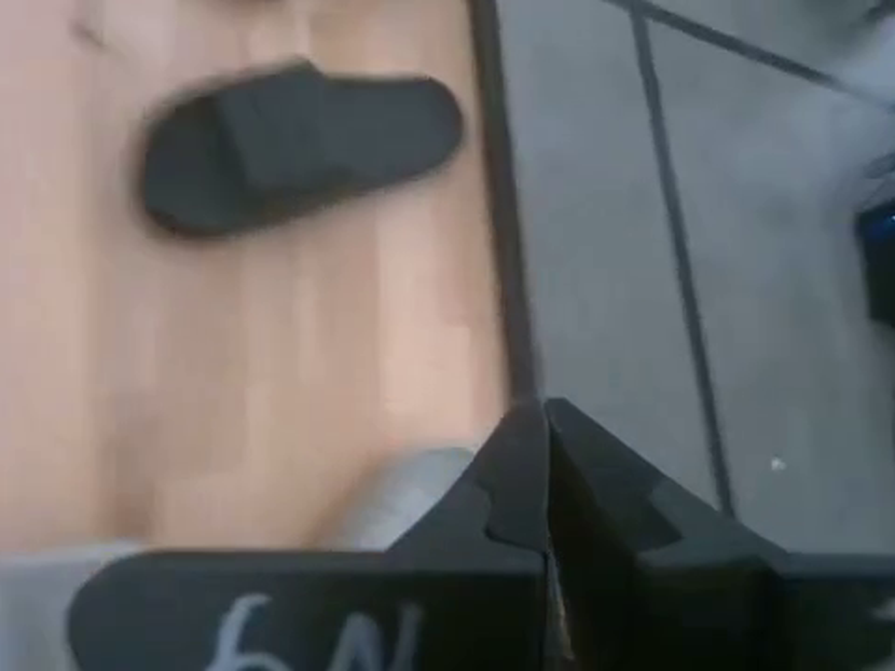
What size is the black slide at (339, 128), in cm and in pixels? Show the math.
True size ≈ 23.7 cm
Edge pixels: (139, 180), (454, 99)
Size in the image = √((454 - 139)² + (180 - 99)²) = 325 px
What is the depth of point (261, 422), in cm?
38.0
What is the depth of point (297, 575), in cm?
3.4
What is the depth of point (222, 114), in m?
0.367
